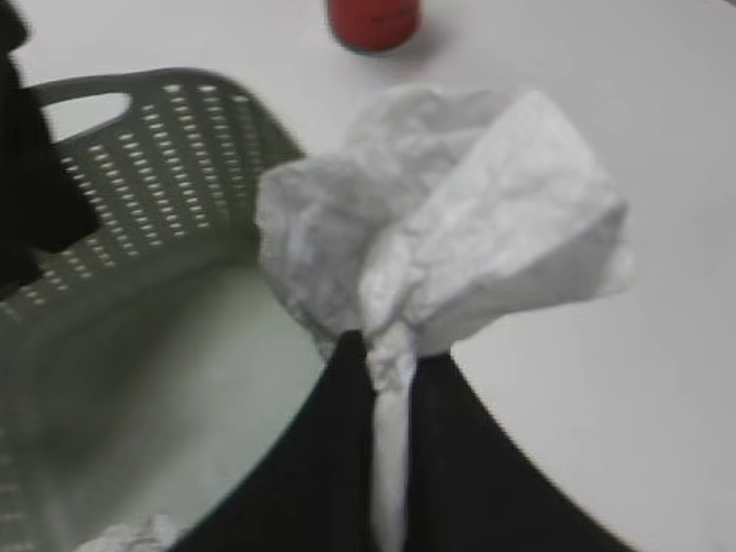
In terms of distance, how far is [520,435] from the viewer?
1.051 ft

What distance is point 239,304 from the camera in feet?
1.154

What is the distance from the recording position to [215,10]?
17.27 inches

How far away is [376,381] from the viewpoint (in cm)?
10.2

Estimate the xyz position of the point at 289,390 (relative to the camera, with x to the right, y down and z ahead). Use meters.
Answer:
(-0.034, 0.049, 0.334)

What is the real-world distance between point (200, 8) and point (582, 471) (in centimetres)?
32.3

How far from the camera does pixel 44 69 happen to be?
1.399 feet

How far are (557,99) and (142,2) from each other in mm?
244

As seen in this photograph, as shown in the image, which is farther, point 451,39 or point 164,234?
point 451,39

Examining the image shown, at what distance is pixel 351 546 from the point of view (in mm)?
69

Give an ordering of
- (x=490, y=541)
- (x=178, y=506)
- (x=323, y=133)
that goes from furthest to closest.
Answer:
(x=323, y=133) > (x=178, y=506) > (x=490, y=541)

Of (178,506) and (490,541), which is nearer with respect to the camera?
(490,541)

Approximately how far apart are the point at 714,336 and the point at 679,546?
92 mm

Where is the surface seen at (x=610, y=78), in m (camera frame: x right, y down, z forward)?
(0.129, -0.105, 0.399)

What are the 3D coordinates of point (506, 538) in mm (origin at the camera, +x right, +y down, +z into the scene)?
(12, 23, 70)

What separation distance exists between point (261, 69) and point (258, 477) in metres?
0.367

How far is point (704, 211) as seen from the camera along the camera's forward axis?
362 mm

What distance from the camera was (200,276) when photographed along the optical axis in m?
0.360

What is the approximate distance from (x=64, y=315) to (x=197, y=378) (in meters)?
0.068

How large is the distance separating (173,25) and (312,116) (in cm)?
10.4

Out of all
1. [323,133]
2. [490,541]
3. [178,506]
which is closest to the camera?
[490,541]

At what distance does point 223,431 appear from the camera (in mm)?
327
